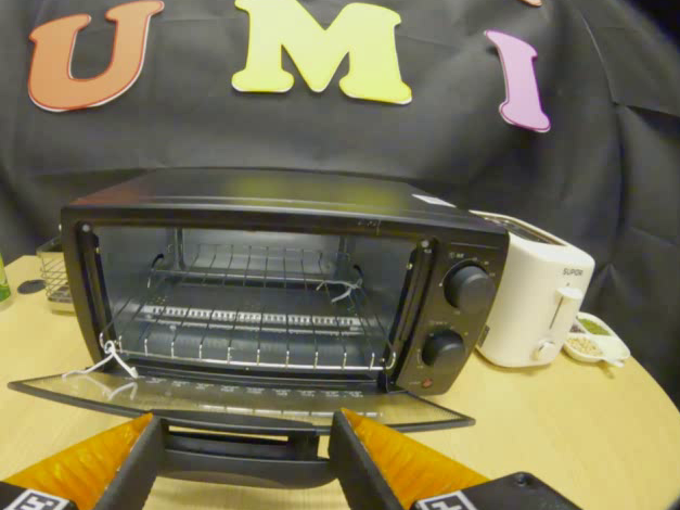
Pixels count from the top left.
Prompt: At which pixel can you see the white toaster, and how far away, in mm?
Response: (536, 306), 341 mm

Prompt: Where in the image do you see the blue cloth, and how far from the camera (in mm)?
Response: Blue cloth not found.

